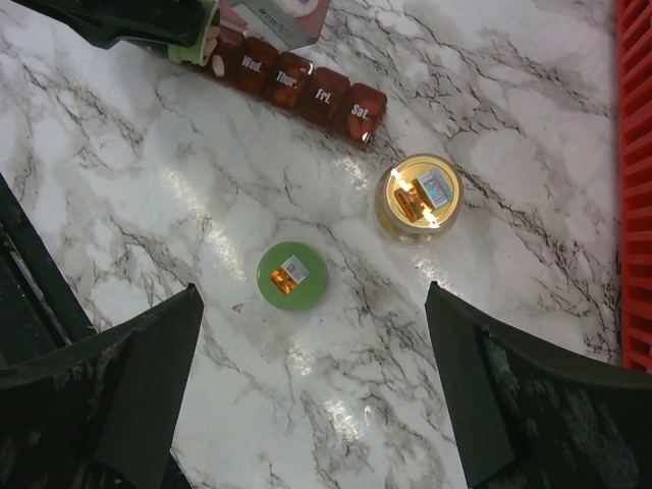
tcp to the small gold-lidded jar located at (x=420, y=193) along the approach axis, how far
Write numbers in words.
Seven centimetres
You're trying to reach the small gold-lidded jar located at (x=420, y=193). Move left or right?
Right
